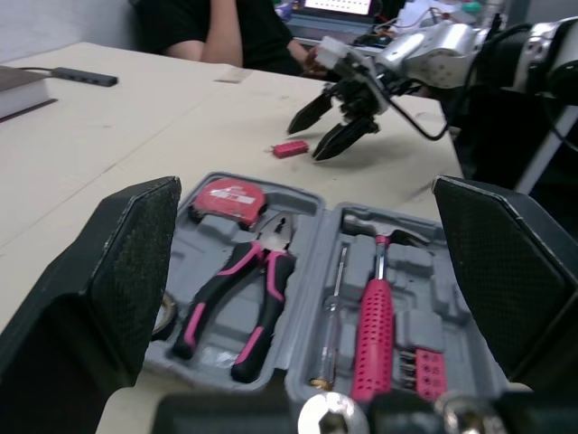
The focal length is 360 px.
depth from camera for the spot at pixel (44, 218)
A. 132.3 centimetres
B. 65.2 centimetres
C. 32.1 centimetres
C. 32.1 centimetres
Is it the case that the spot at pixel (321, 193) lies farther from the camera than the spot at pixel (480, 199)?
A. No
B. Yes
B. Yes
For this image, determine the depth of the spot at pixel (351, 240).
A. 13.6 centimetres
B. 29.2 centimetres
B. 29.2 centimetres
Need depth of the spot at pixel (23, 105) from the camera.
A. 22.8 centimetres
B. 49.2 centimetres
B. 49.2 centimetres
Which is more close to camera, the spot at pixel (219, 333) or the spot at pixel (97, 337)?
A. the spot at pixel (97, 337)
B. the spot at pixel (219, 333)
A. the spot at pixel (97, 337)
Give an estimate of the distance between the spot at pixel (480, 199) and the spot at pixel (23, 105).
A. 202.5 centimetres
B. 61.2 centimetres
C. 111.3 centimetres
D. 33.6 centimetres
B. 61.2 centimetres
